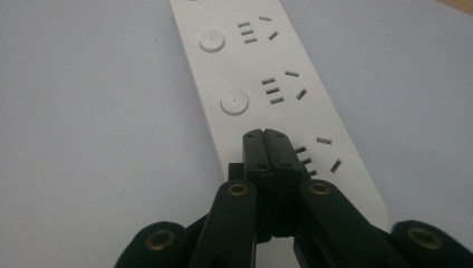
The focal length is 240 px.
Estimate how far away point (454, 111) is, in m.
0.164
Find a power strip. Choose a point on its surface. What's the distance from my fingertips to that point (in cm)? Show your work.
Where the fingertips would meet: pixel (255, 148), depth ≈ 11.2 cm
Power strip: pixel (261, 91), depth ≈ 13.1 cm
Ahead = object depth − fingertip depth = 13.1 − 11.2 = 1.9 cm
Right of the fingertips ≈ 0.5 cm
Down from the fingertips ≈ -2.9 cm
Straight-line distance = √(ahead² + right² + down²) = √(1.9² + 0.5² + (-2.9)²) = 3.5 cm
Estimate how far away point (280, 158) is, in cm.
7.8
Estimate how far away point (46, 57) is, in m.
0.175
